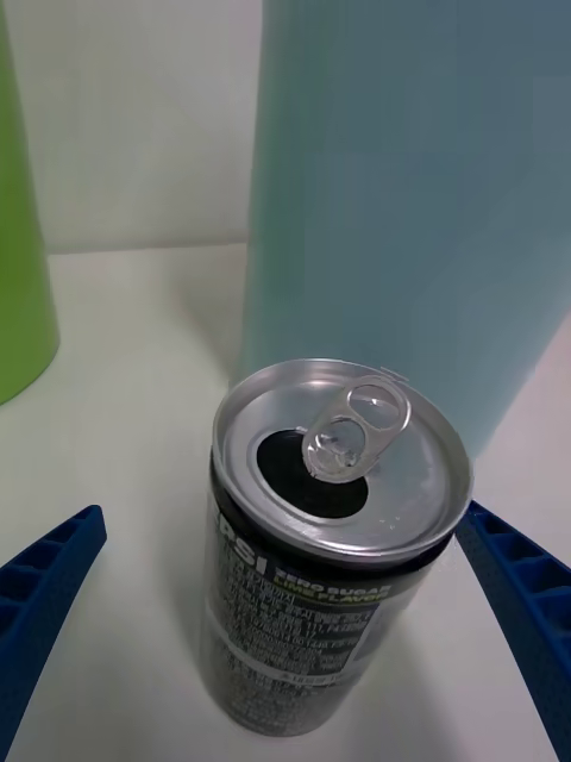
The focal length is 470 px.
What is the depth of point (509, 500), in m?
0.225
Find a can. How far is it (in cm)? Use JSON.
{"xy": [320, 508], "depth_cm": 8.4}
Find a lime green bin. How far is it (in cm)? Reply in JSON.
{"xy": [29, 329], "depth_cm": 23.1}
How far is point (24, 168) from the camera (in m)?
0.203
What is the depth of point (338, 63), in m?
0.136
